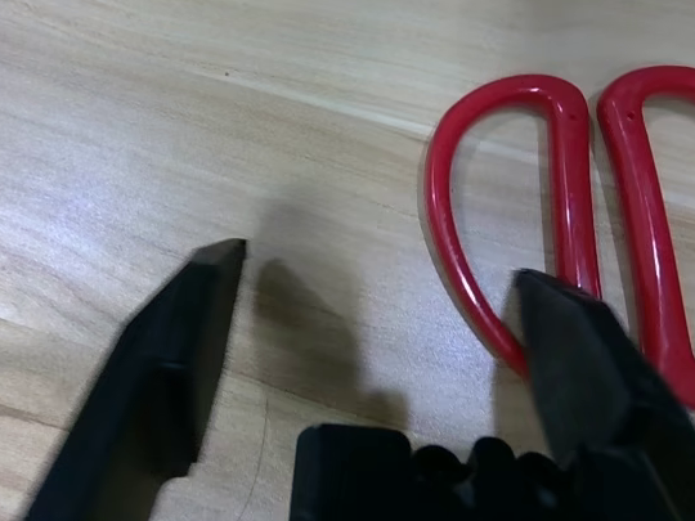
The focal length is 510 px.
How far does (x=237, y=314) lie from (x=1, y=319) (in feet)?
0.200

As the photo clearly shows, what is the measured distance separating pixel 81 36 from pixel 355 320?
0.110m

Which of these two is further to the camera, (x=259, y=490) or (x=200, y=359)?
(x=259, y=490)

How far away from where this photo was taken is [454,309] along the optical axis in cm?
11.8

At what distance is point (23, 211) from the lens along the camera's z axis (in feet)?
0.433

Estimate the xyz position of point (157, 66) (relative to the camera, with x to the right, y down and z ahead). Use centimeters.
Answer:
(-5.2, -5.3, 13.5)

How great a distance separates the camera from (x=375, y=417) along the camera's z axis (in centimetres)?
11.6

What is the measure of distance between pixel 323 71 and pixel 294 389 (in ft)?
0.266

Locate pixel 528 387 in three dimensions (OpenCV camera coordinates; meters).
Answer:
(0.041, 0.029, 0.114)

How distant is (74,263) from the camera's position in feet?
0.421

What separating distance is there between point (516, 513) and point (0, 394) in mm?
123

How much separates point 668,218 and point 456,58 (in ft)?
0.213

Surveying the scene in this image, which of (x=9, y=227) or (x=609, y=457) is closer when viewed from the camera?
(x=609, y=457)

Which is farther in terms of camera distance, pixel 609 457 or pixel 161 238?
pixel 161 238

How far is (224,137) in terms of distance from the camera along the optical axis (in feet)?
0.428

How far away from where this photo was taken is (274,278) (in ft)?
0.405

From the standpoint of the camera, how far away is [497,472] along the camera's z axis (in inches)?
2.63

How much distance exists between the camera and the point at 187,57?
0.444 feet

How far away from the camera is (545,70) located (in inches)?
4.94

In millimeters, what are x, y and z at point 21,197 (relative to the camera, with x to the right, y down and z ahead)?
(-87, -17, 133)

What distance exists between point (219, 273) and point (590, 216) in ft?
0.276
